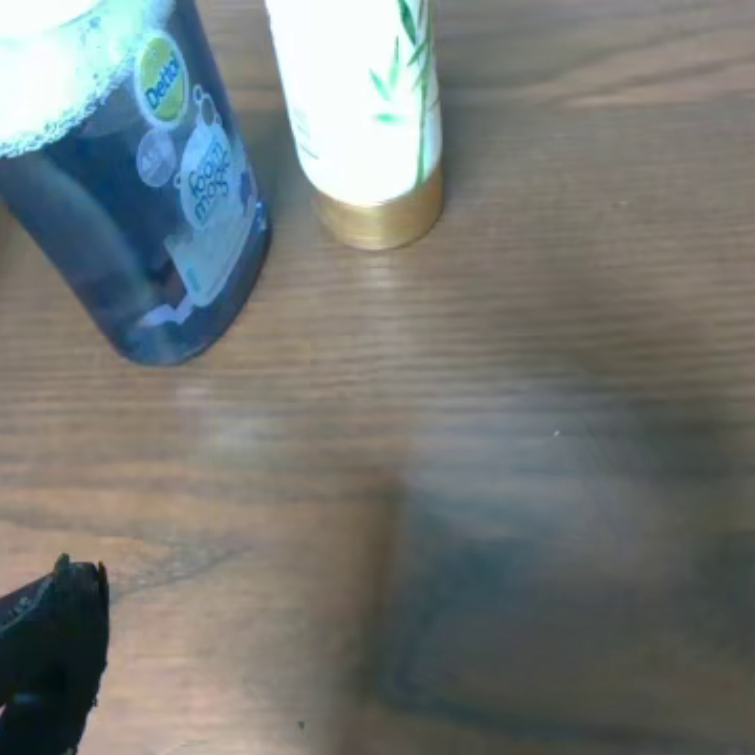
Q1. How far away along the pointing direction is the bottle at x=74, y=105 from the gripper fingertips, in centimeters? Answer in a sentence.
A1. Ignoring sideways offset, the bottle at x=74, y=105 is ahead of the fingertips along the approach axis by 9.0 centimeters.

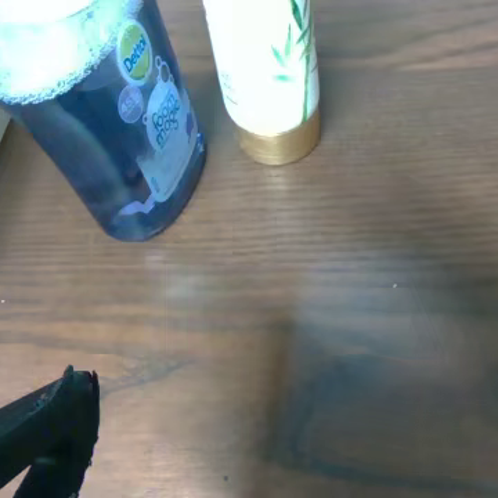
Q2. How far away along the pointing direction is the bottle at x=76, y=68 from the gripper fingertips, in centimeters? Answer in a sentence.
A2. Ignoring sideways offset, the bottle at x=76, y=68 is ahead of the fingertips along the approach axis by 9.0 centimeters.

